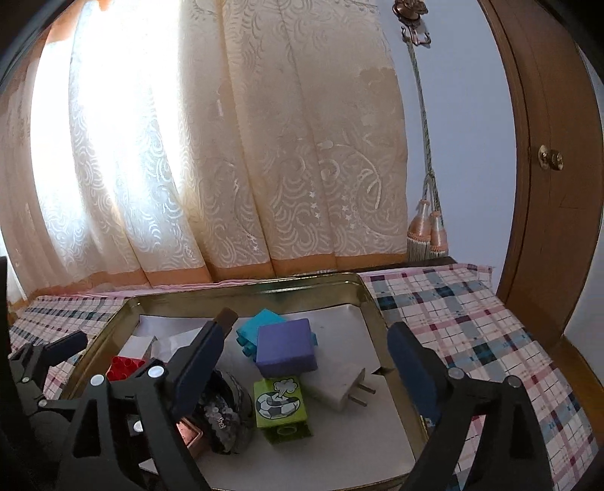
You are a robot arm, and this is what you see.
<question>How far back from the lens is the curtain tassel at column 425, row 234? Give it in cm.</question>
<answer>34.8 cm.</answer>
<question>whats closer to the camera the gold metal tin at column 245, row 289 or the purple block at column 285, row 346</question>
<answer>The purple block.</answer>
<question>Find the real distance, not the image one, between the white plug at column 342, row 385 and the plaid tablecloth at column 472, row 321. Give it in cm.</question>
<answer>17.2 cm.</answer>
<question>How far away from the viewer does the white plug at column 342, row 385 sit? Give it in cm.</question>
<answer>14.2 cm.</answer>
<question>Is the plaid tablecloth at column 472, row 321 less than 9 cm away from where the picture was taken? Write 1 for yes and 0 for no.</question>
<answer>0</answer>
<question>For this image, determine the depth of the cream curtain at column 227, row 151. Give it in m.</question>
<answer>0.259 m.</answer>
